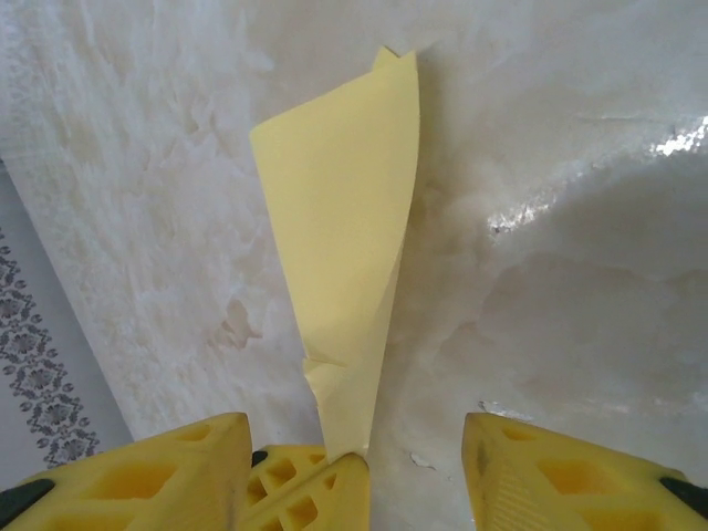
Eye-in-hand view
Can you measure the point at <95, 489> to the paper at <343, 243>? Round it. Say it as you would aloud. Eleven centimetres.
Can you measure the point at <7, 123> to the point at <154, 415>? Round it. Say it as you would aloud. Forty centimetres.
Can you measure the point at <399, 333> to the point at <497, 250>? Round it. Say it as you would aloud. Five centimetres.
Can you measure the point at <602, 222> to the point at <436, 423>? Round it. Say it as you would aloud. Nine centimetres.
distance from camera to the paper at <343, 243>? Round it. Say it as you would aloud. Sixteen centimetres.
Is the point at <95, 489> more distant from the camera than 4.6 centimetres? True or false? True.
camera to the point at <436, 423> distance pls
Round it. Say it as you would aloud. Sixteen centimetres.
